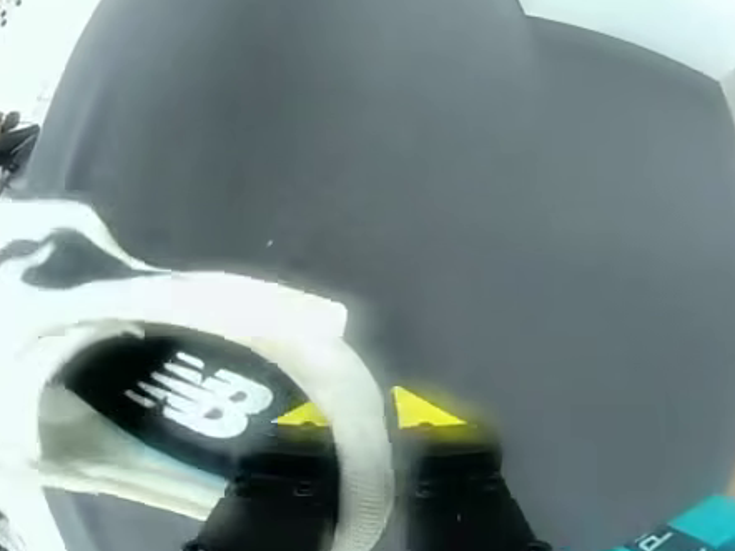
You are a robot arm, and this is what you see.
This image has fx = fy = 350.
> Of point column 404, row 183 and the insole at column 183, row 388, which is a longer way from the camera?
point column 404, row 183
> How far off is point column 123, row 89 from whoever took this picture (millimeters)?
189 millimeters
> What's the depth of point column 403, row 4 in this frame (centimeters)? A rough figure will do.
19 centimeters
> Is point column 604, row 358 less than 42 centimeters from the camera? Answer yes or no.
yes
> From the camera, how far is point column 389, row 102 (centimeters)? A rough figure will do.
19 centimeters
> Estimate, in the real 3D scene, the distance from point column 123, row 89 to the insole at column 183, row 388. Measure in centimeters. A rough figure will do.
22 centimeters
